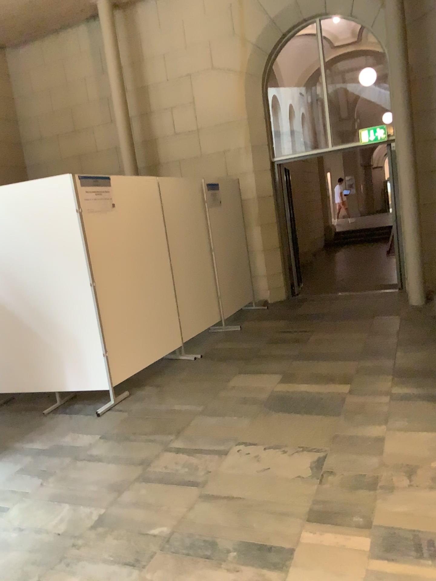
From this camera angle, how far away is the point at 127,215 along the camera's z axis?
14.6 feet

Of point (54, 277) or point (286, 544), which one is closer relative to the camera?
point (286, 544)

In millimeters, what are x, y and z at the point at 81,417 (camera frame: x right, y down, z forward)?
(-1107, 1041, 3881)

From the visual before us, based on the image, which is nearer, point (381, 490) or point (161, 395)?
point (381, 490)

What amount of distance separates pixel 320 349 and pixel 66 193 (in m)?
2.74

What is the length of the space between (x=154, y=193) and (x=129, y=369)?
175 cm

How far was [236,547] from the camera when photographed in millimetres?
2125

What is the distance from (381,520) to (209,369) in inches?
102

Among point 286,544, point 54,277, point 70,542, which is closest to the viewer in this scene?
point 286,544

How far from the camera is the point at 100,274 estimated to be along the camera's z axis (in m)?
4.07

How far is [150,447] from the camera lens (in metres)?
3.21

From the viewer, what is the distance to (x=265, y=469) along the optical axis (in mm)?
2727

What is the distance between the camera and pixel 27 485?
293cm

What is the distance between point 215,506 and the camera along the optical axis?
2.45m

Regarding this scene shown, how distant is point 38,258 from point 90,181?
0.78 meters

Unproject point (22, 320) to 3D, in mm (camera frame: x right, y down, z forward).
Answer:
(-1715, 273, 4203)

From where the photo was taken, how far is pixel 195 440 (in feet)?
10.5

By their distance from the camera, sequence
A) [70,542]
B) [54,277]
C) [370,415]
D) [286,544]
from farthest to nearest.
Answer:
[54,277], [370,415], [70,542], [286,544]

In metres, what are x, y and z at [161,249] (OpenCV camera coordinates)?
(-0.58, -0.40, 4.87)

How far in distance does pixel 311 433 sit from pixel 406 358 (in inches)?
59.9

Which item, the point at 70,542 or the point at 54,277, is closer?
the point at 70,542

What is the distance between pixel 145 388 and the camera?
4363 mm

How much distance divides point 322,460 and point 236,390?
1.35 meters
